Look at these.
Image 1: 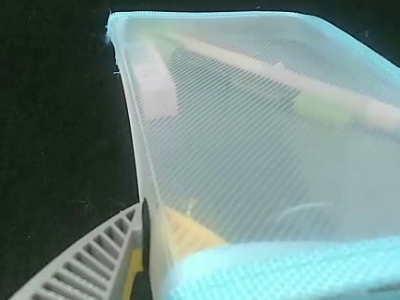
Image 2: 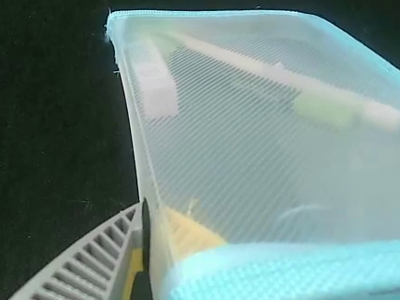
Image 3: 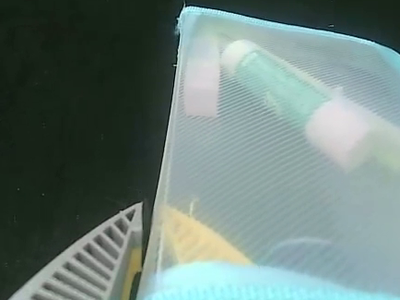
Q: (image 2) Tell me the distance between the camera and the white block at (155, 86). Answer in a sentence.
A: The distance from the camera to the white block at (155, 86) is 0.249 m.
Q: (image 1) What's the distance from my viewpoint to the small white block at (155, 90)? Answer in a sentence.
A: The depth at the small white block at (155, 90) is 0.245 m.
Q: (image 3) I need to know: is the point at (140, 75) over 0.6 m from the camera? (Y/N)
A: N.
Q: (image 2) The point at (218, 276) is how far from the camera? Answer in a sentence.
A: The image puts the point at (218, 276) at a depth of 0.090 m.
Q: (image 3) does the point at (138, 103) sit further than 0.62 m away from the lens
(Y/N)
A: N.
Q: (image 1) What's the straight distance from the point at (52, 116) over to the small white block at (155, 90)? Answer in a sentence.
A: The direct distance between the point at (52, 116) and the small white block at (155, 90) works out to 0.089 m.
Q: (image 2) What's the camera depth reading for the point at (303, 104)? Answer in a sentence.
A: The point at (303, 104) is at a depth of 0.255 m.
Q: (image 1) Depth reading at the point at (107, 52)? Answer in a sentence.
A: The point at (107, 52) has a depth from the camera of 0.308 m.
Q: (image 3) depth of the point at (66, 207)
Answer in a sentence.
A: The z-distance from the camera to the point at (66, 207) is 0.266 m.
